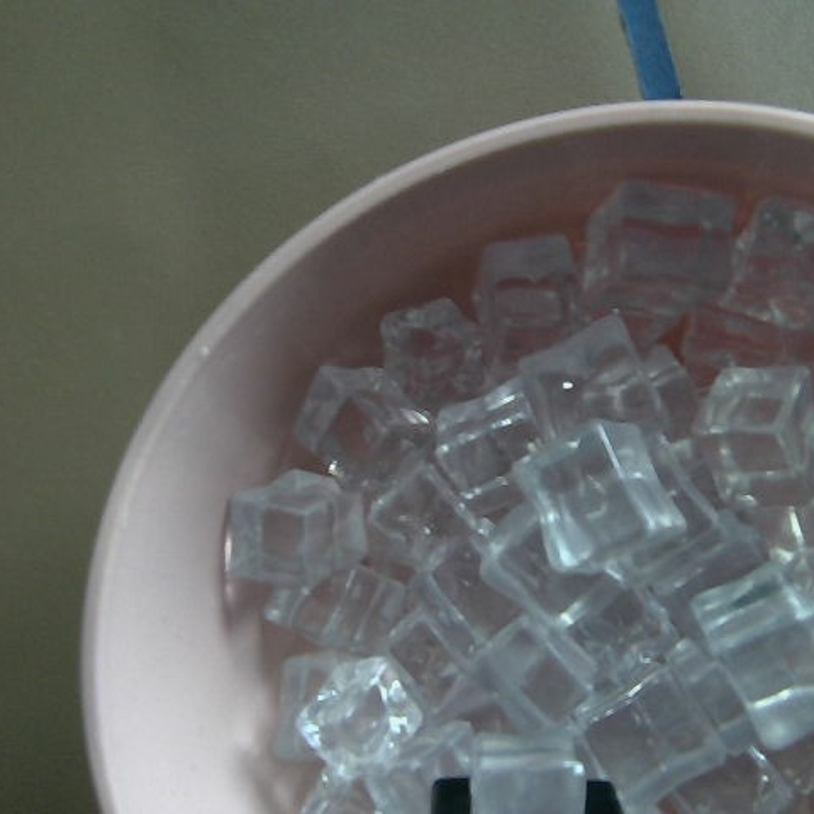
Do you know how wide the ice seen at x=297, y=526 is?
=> 1.2 in
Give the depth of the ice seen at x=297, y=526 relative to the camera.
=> 6.9 in
